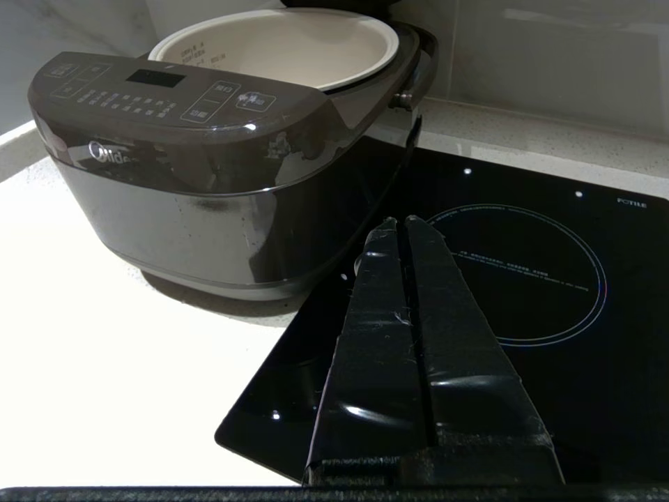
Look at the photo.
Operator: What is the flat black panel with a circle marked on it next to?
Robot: It is next to a rice cooker on the countertop.
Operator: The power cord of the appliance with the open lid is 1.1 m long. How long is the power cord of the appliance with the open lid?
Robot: 1.1 m
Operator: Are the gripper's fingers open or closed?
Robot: The gripper's fingers are closed, or very nearly so.
Operator: Now find how far point (263, 373) is from the hob located at (527, 279).
Robot: I get 25.9 cm.
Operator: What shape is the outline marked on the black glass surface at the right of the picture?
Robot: Circle
